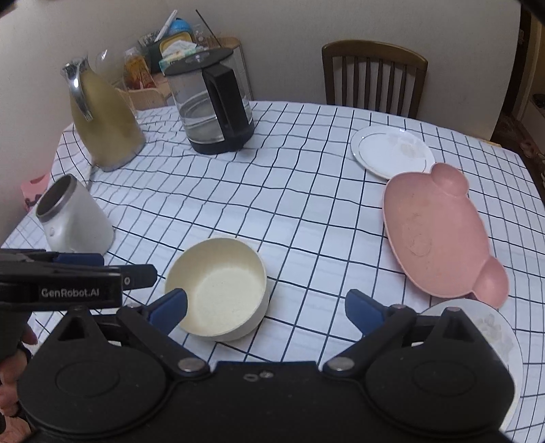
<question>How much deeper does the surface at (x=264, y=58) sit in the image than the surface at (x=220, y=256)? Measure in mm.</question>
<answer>Approx. 678mm.</answer>
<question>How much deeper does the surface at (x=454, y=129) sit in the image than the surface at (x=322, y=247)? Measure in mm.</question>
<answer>Approx. 582mm.</answer>
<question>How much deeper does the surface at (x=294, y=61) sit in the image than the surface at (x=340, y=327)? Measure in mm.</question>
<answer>Approx. 697mm.</answer>
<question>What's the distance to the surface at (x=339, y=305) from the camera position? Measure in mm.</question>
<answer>Approx. 266mm.</answer>
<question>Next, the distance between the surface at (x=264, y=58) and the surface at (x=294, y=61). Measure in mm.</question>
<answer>Approx. 140mm.</answer>
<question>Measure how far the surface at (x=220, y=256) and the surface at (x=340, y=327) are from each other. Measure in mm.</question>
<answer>Approx. 157mm.</answer>
